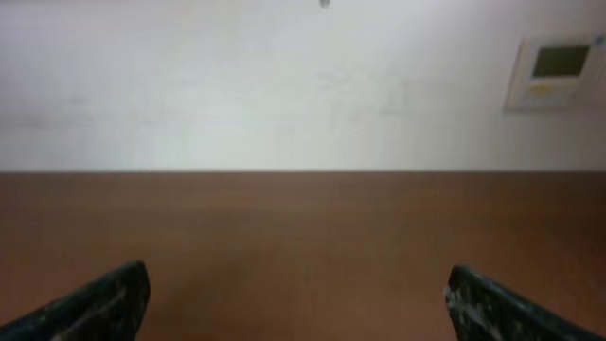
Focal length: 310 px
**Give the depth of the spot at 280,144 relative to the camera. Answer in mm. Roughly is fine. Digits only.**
661

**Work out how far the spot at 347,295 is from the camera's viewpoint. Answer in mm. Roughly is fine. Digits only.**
390

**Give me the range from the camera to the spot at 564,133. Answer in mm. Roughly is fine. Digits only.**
595

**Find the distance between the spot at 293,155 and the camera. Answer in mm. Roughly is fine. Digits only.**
671

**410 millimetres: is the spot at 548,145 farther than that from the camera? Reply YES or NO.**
YES

